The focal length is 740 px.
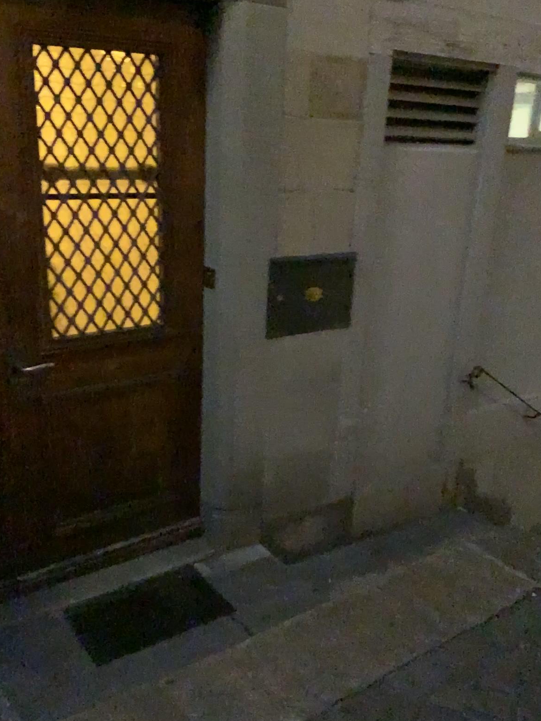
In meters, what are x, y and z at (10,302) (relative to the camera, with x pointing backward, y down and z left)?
(-2.67, -0.21, 0.93)

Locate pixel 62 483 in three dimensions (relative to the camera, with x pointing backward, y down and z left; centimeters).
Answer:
(-301, 50, 84)

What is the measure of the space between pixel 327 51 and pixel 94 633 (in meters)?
2.45

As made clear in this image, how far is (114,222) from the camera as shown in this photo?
9.32 feet

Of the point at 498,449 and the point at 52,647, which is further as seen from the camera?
the point at 498,449

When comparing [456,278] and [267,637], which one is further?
[456,278]

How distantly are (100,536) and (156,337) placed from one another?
88 centimetres

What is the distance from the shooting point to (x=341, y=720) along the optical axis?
1792 millimetres

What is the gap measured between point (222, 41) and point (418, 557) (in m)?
2.01

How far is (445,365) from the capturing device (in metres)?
4.05

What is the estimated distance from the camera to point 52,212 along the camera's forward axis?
8.82ft

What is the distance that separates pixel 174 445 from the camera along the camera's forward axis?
3.29m

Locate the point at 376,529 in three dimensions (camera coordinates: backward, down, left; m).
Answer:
(-3.97, 0.90, -0.57)

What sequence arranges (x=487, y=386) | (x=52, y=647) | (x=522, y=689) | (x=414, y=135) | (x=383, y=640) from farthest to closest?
(x=487, y=386)
(x=414, y=135)
(x=52, y=647)
(x=383, y=640)
(x=522, y=689)

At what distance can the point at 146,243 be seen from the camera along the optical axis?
9.62 ft

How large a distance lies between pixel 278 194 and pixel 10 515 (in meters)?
1.66

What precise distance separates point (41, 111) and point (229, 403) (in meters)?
1.37

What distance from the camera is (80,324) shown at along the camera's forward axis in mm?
2870

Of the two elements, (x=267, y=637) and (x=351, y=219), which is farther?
(x=351, y=219)

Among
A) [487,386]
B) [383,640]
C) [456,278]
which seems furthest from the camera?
[487,386]

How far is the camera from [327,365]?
347 centimetres

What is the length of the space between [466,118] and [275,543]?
2276 mm

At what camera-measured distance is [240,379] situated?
3176mm
